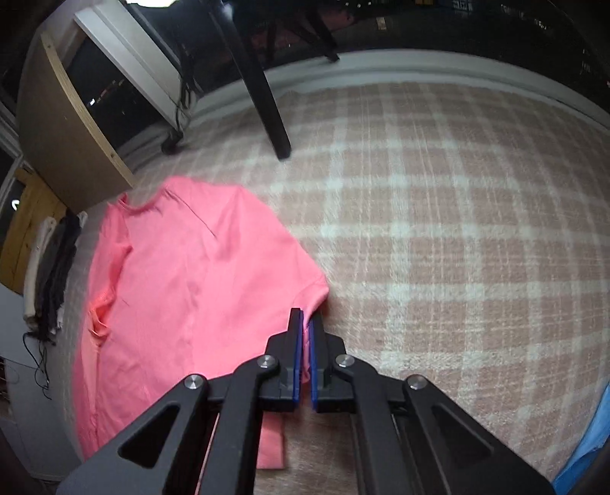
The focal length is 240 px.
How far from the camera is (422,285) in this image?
0.496 ft

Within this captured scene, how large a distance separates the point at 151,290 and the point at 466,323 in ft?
0.952

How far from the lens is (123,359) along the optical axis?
191 millimetres

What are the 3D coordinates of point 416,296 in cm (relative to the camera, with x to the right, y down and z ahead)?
(7.8, 2.9, 15.0)

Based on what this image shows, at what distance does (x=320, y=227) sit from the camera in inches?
7.65

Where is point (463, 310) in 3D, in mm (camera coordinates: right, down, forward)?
(112, 38, 135)

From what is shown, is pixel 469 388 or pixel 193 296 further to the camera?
pixel 193 296

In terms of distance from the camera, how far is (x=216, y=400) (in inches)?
2.47

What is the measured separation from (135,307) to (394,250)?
0.270 m

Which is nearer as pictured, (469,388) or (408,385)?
(408,385)

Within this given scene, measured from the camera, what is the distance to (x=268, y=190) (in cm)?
23.0

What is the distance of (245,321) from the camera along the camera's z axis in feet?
0.542

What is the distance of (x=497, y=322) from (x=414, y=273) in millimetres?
78

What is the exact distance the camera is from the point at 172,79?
26.7 centimetres

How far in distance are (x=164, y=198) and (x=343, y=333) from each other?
0.887ft

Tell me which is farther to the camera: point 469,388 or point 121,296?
point 121,296

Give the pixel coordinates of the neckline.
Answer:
(140, 208)

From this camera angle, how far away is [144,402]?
6.46 inches
